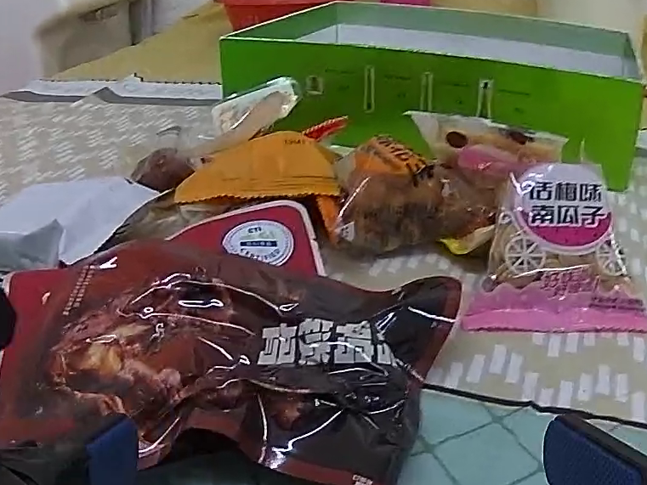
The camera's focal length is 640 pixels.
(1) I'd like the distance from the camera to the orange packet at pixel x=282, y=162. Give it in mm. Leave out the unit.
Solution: 280
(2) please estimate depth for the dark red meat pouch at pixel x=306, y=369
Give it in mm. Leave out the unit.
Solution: 189
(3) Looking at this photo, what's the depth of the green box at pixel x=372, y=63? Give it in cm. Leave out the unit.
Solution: 37.5
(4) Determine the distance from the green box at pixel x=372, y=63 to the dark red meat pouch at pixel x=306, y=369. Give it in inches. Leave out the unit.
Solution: 9.6
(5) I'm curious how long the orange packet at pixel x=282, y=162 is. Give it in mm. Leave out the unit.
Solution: 60
